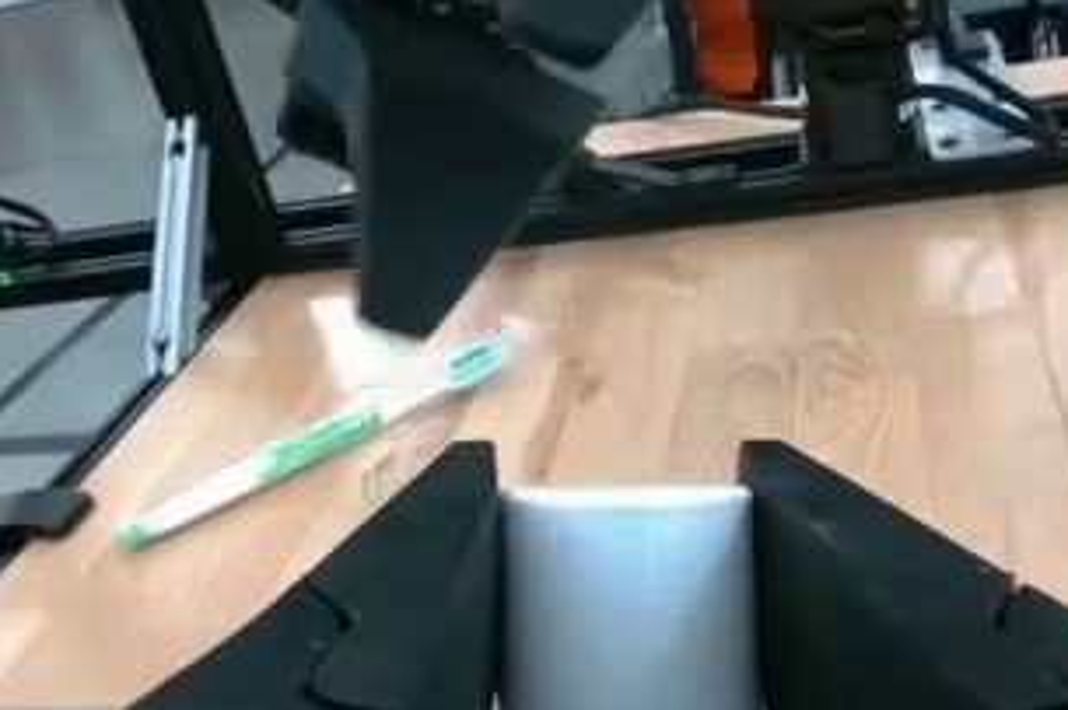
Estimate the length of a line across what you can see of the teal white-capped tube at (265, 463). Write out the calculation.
Physical span ≈ 20.3 cm
Edges: (117, 536), (524, 339)
Span in pixels = √((524 − 117)² + (536 − 339)²) = 452 px
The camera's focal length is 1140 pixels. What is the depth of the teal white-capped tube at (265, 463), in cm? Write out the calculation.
Depth = focal length × physical span / span in pixels = 1140 × 20.3 / 452 = 51.2 cm
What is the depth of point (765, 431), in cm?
43.6
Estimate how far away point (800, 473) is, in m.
0.10
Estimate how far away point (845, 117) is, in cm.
57.6
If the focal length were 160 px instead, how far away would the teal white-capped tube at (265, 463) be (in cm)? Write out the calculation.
Depth = focal length × physical span / span in pixels = 160 × 20.3 / 452 = 7.2 cm
